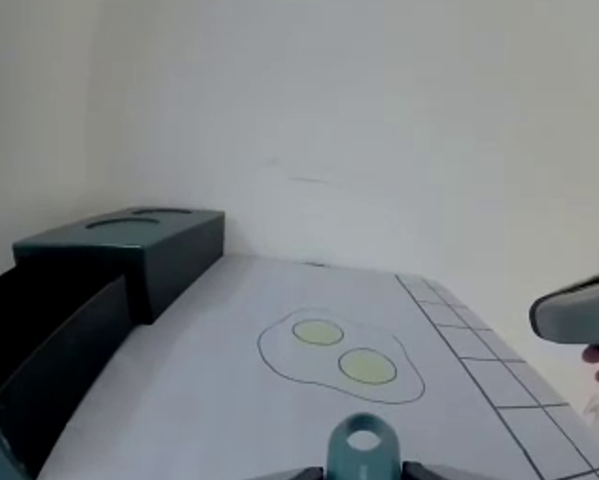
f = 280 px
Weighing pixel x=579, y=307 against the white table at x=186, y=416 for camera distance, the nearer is pixel x=579, y=307.
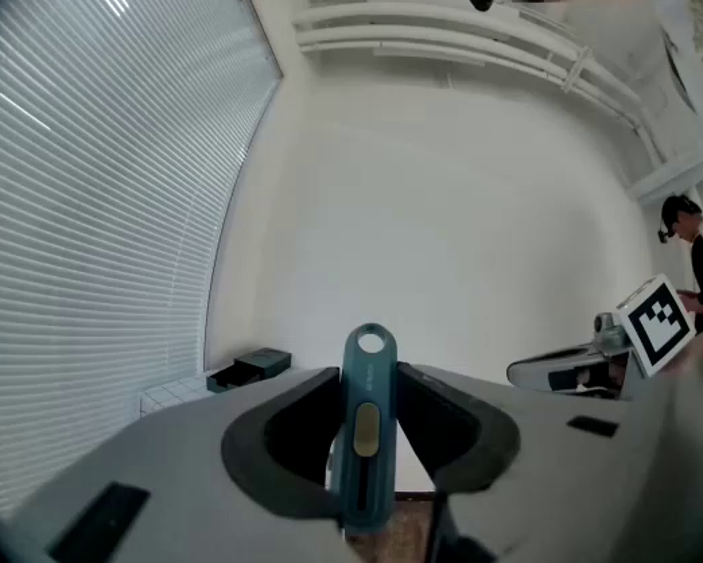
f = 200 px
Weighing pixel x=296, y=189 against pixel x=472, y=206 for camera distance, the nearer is pixel x=472, y=206.
